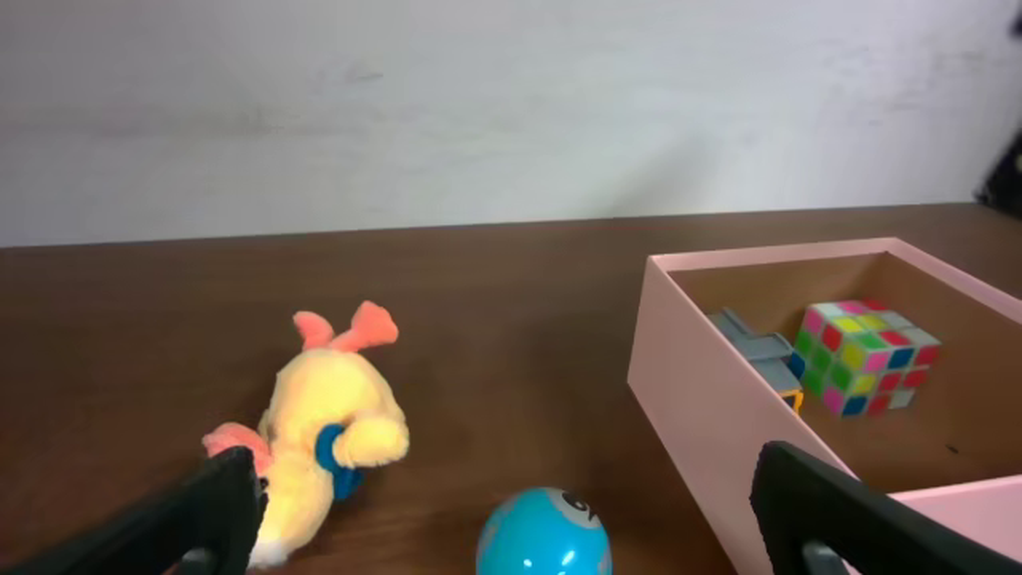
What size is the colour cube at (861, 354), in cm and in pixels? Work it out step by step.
Actual size ≈ 8.1 cm
Opposite edges: (833, 411), (884, 308)
Size in pixels = √((884 − 833)² + (411 − 308)²) = 115 px
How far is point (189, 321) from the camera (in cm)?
44.0
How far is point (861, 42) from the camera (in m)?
0.598
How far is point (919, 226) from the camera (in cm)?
64.5
